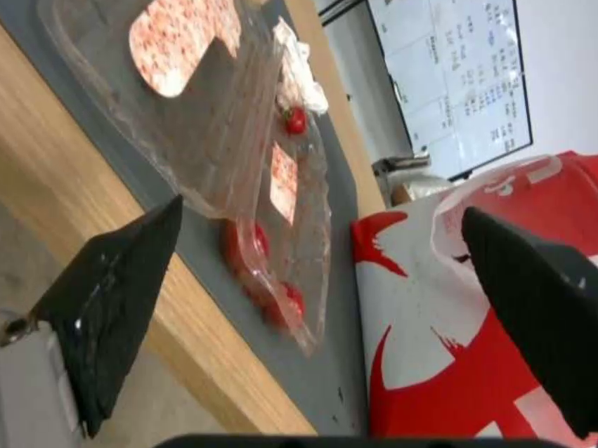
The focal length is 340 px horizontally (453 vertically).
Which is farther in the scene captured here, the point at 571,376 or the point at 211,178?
the point at 211,178

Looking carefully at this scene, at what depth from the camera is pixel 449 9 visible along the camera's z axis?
8.216 feet

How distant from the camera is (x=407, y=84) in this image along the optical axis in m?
2.91

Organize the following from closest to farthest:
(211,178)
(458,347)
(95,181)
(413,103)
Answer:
(95,181) → (211,178) → (458,347) → (413,103)

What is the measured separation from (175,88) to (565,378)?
19.5 centimetres

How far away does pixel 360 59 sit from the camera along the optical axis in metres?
2.98

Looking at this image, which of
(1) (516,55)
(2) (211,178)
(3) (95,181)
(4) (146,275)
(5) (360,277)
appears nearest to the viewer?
(4) (146,275)

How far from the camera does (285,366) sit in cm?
24.5

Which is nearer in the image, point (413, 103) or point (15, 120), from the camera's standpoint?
point (15, 120)

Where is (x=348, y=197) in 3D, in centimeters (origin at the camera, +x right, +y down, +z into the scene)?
(7.9, -3.2, 54.8)

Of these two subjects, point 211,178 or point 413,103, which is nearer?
point 211,178

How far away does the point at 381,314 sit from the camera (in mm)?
405

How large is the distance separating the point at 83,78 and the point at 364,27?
9.876 ft

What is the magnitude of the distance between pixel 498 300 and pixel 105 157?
0.15 metres

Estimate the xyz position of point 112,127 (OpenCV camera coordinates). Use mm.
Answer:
(-85, -33, 153)

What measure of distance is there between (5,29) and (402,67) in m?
3.02

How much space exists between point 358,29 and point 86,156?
301.9 cm

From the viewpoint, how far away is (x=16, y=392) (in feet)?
0.20

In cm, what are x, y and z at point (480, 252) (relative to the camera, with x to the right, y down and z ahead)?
(5.9, 0.7, 11.1)

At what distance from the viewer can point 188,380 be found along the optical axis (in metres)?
0.18

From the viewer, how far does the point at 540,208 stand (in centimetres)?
31.4

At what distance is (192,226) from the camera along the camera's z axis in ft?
0.62

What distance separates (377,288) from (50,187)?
0.36 metres
